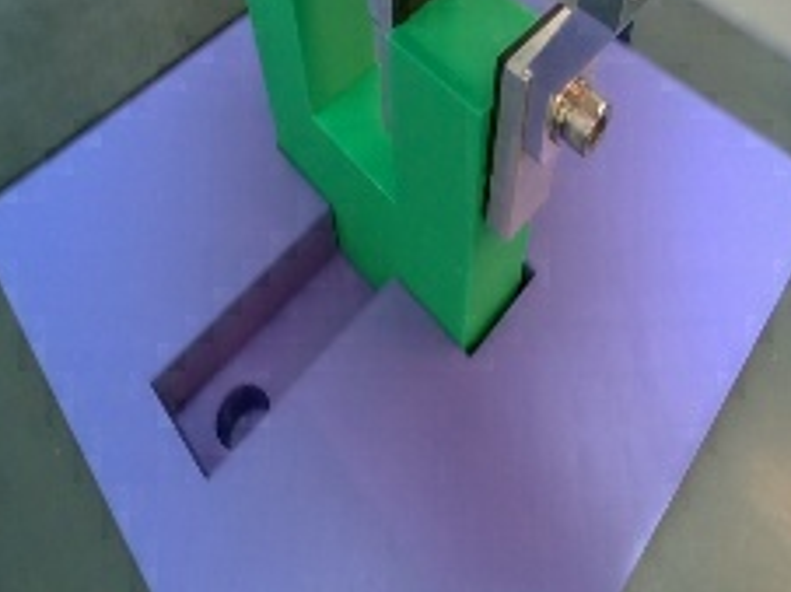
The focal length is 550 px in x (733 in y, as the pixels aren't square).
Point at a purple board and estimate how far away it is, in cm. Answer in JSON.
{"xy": [414, 520], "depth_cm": 15.1}
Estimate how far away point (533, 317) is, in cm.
17.8
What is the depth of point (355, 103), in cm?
18.6
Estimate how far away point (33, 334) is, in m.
0.181
